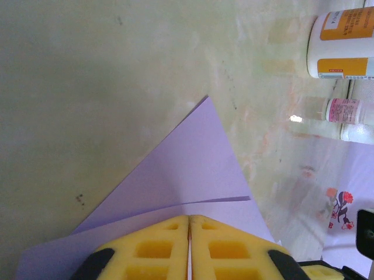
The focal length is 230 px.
### How far is the white bottle near (345,41) from the fingertips, broken down into sideways, up-down and forward-back?
Right: 10.8 cm, up: 5.5 cm, forward: 10.7 cm

### Find the depth of the little bottle near (345,111).
About 26.3 cm

### Operator check: the little bottle near (345,111) left or right of TCP?
Right

